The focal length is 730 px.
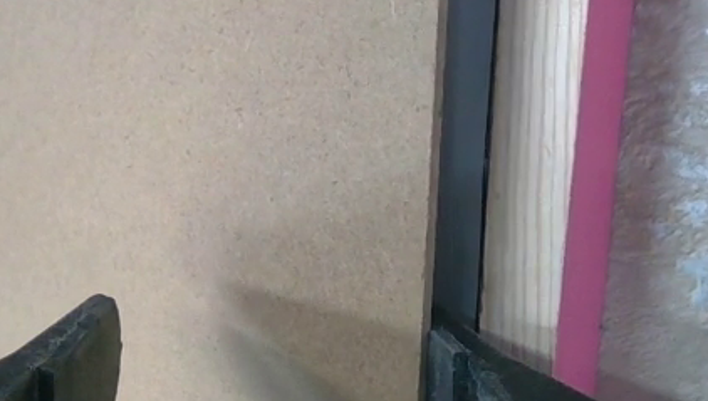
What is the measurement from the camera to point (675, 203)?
0.128 metres

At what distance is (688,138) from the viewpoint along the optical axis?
0.126 m

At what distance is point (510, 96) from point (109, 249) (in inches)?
5.05

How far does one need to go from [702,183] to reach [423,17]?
0.053 metres

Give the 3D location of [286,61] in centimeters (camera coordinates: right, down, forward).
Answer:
(-1.5, -2.9, 15.3)

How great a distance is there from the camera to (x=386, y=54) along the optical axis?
136mm

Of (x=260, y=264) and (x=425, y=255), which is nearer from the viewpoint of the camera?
(x=425, y=255)

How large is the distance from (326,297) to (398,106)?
4.2 cm

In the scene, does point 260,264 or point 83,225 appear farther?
point 83,225

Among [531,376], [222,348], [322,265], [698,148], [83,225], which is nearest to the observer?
[531,376]

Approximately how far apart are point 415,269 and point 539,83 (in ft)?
0.126

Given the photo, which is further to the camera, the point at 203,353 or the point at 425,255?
the point at 203,353

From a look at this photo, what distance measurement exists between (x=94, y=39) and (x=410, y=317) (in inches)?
4.94

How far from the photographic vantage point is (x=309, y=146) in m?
0.150

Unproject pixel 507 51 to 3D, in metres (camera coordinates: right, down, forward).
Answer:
(0.025, -0.025, 0.129)

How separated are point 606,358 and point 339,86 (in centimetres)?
7.1

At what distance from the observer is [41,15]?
221mm

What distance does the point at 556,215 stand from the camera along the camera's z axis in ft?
0.409

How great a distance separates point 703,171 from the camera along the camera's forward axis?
0.125 meters

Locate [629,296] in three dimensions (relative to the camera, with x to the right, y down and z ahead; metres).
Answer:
(0.048, 0.017, 0.135)

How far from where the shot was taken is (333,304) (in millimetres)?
149

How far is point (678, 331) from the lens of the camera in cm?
13.0

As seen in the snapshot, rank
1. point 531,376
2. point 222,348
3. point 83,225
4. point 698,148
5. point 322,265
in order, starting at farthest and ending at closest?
point 83,225 → point 222,348 → point 322,265 → point 698,148 → point 531,376
